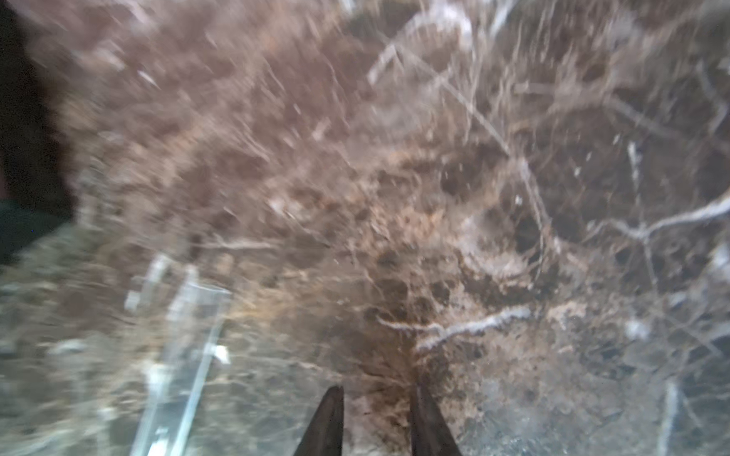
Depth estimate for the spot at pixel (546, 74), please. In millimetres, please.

Roughly 131 mm.

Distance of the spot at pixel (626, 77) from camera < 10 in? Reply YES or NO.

YES

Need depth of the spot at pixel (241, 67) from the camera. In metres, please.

The camera is 0.151 m from the spot at pixel (241, 67).

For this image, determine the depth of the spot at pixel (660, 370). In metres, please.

I'd estimate 0.101 m.

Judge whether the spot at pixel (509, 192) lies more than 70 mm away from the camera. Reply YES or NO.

YES

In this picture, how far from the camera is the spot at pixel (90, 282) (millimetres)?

135 mm.

